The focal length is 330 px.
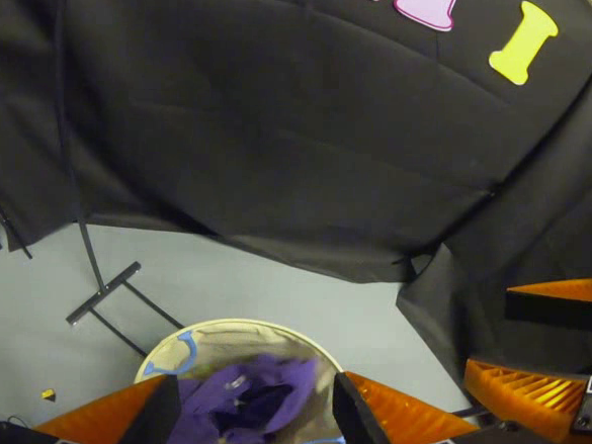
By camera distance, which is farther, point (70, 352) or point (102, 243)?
point (102, 243)

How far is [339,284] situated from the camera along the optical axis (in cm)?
106.0

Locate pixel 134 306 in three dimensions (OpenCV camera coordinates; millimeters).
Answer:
(-471, 285, 836)

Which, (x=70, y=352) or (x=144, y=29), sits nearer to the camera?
(x=144, y=29)

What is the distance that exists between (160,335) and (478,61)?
1.101 meters

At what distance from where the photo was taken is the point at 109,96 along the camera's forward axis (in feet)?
2.081

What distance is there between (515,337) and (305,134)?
783 millimetres

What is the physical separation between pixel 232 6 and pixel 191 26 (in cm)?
9.5

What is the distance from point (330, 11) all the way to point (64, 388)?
1183 millimetres

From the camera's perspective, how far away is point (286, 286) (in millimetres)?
1013

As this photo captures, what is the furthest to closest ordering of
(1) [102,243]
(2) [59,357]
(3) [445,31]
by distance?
1. (1) [102,243]
2. (2) [59,357]
3. (3) [445,31]

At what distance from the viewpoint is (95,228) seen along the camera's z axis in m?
0.989

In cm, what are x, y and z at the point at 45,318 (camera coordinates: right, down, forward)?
(-73.7, 32.6, 70.9)

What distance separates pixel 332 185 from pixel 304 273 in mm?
390

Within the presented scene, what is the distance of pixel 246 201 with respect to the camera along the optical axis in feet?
2.926

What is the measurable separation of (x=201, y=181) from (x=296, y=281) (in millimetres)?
469

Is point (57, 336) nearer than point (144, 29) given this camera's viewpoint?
No

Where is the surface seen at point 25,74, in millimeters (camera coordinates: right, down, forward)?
(-639, -426, 501)

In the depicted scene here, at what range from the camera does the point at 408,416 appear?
0.341ft

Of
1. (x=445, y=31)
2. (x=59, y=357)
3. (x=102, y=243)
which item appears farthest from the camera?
(x=102, y=243)

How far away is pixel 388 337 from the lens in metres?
0.976

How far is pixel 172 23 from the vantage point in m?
0.503

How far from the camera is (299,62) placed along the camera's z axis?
22.52 inches
